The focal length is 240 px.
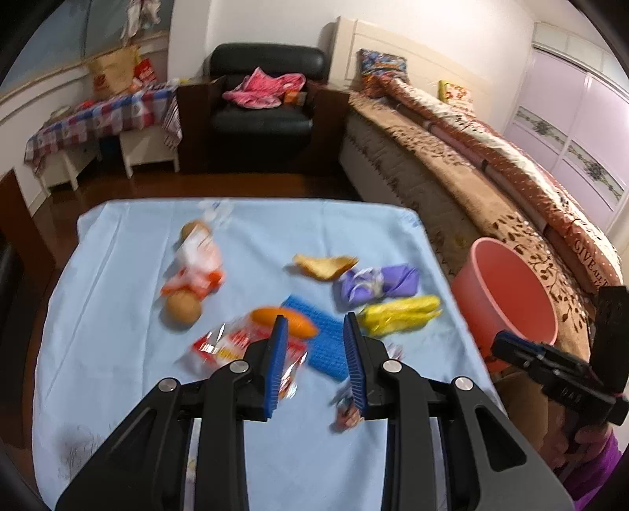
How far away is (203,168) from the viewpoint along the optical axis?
121.5cm

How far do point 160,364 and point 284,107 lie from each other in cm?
142.5

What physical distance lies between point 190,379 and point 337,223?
0.267m

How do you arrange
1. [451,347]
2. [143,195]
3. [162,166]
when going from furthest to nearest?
[162,166] → [143,195] → [451,347]

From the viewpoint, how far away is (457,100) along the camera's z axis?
4.860ft

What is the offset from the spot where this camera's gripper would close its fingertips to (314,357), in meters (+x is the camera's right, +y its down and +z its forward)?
(0.000, 0.055, 0.077)

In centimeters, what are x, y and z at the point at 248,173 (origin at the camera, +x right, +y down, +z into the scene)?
(-38.4, -49.4, 129.8)

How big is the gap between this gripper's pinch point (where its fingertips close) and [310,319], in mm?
102

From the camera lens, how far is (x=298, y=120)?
1.128m

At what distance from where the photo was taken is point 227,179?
1.238 meters

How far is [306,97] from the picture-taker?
1.250 metres

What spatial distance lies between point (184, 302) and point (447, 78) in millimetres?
2417

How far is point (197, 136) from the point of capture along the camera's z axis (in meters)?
1.053

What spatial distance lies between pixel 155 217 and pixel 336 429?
329 mm

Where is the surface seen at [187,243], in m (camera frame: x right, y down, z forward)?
(-0.126, -0.016, 0.216)

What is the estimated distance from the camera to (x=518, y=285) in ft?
1.097

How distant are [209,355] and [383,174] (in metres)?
0.941

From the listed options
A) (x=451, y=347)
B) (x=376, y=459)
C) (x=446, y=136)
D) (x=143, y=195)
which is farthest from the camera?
(x=143, y=195)

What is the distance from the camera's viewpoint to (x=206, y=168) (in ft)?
3.993

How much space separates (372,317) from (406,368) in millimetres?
149

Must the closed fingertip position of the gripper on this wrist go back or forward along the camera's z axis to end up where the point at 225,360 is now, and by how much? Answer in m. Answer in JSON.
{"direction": "forward", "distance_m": 0.040}

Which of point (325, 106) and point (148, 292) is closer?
point (148, 292)

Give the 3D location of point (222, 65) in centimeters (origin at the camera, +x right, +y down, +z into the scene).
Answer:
(-61.6, -129.3, 113.3)

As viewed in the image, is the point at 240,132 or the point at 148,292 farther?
the point at 240,132

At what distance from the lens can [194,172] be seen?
1.226 meters

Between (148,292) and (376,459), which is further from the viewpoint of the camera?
(148,292)

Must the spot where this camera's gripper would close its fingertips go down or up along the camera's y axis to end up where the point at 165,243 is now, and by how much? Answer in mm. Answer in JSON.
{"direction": "up", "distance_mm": 55}
